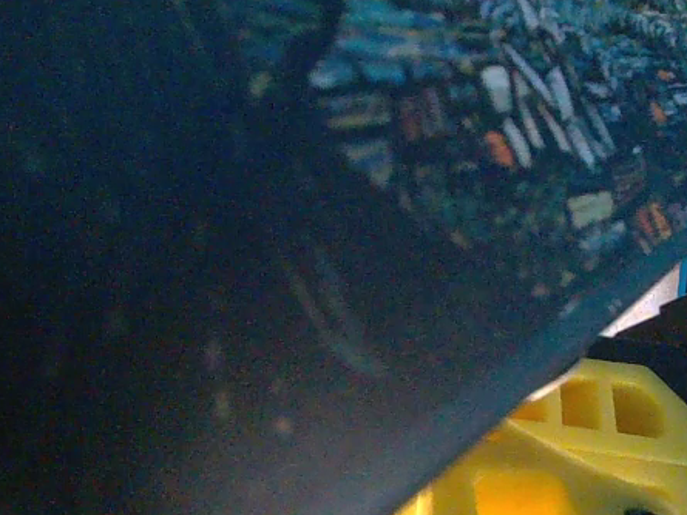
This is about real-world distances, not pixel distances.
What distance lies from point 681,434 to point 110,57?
0.123 metres

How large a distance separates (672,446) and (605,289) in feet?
0.246

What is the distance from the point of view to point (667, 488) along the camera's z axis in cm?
11.3

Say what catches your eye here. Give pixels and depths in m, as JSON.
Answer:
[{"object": "painted lid", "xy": [516, 113], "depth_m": 0.059}]

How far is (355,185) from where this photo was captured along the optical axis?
0.048m

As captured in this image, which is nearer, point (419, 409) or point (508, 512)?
point (419, 409)

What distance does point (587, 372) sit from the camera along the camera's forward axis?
4.85 inches

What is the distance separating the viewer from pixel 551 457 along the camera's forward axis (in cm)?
7.4

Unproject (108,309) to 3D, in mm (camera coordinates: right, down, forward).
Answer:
(-15, 3, 39)

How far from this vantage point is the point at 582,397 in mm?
122

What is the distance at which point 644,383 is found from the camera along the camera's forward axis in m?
0.123

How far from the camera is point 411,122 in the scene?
0.052 meters

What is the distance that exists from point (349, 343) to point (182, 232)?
0.015 metres

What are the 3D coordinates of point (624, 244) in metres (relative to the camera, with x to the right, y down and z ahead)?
(0.030, -0.001, 0.064)

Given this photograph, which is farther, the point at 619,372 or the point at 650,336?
the point at 650,336

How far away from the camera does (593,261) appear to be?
0.060 meters

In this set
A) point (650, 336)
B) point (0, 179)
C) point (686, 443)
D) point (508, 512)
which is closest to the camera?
point (0, 179)

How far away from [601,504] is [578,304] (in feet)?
0.075
